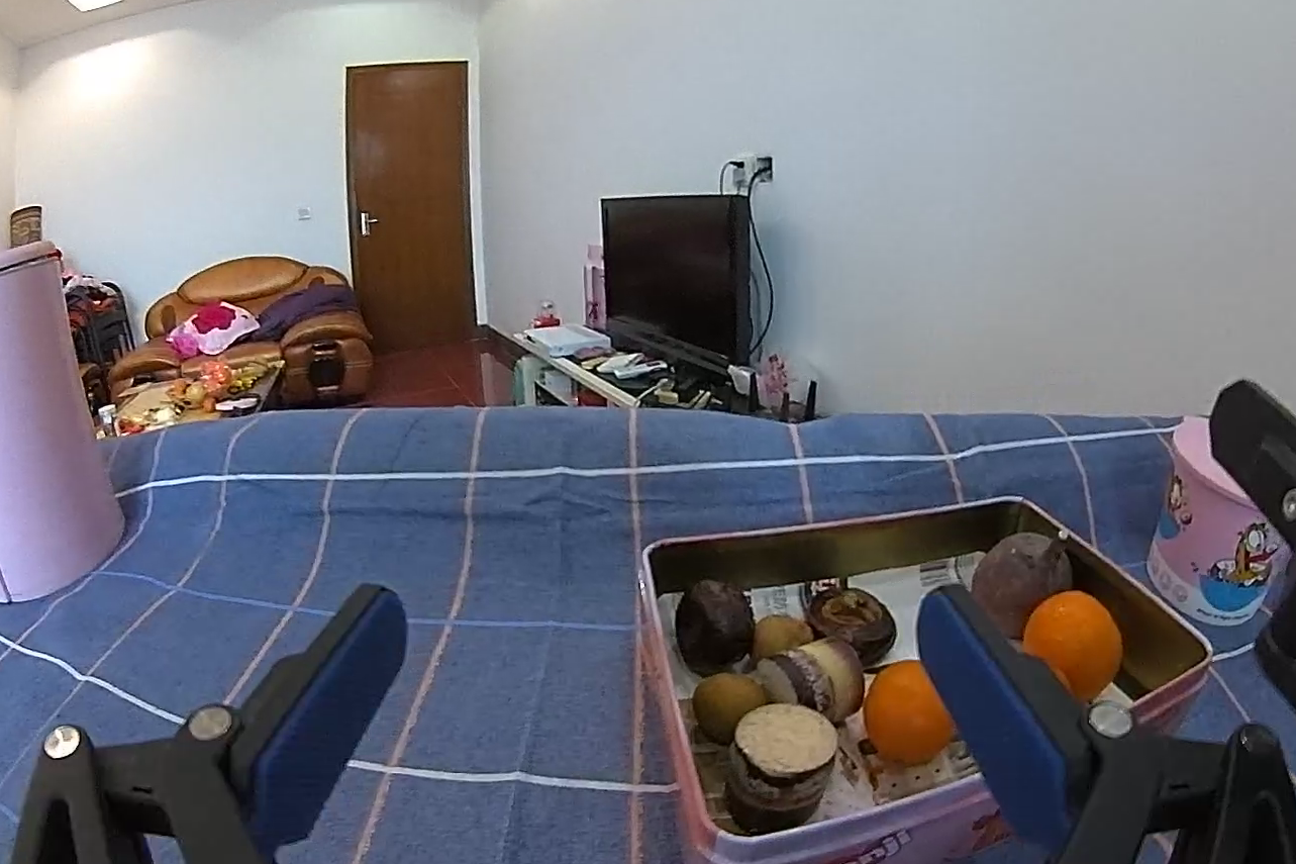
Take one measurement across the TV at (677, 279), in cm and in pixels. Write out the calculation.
True size ≈ 48.0 cm
Edges: (676, 195), (678, 360)
Apparent size = √((678 − 676)² + (360 − 195)²) = 165 px
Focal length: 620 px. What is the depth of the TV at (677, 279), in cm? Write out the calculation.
Distance = focal length × true size / apparent size = 620 × 48.0 / 165 = 180.4 cm
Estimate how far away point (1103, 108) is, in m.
0.760
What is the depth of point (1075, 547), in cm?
23.4
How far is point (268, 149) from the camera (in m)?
3.240
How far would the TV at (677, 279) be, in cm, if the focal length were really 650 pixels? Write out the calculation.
Distance = focal length × true size / apparent size = 650 × 48.0 / 165 = 189.1 cm
